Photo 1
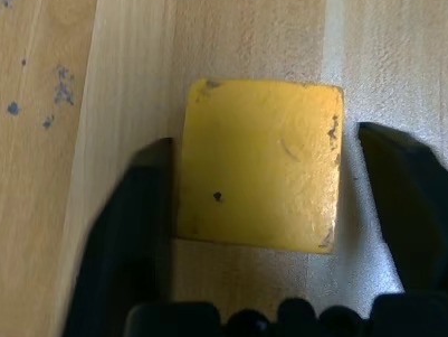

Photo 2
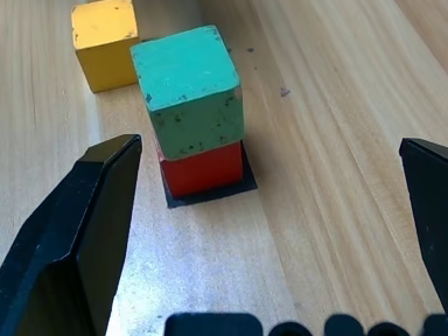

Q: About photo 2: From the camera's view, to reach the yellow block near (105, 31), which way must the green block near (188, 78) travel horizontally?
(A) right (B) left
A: (B) left
